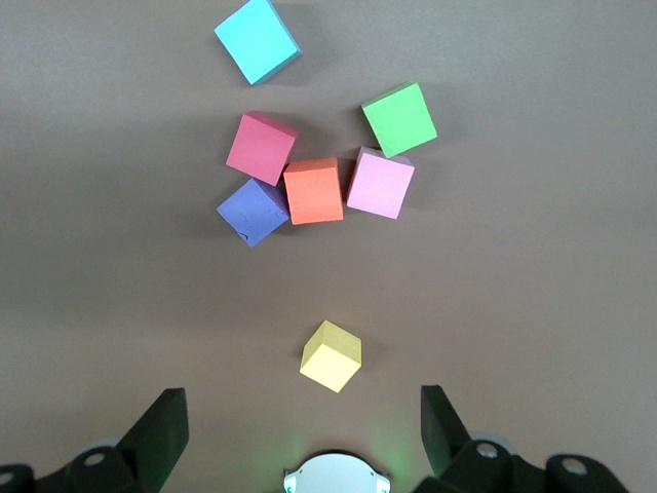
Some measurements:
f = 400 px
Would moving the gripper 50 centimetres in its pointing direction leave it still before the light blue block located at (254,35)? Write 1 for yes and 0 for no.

0

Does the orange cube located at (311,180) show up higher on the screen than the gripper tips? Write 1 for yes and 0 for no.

1

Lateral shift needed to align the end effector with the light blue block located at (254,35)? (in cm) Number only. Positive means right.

-6.3

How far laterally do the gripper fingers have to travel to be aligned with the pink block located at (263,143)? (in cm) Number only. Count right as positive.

-5.9

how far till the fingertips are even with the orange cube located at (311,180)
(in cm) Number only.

29.0

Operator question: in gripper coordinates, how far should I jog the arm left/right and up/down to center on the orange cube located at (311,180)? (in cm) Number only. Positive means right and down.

(-0.8, -10.2)

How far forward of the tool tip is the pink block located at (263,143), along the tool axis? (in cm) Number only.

28.2

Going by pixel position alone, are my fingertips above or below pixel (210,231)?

below

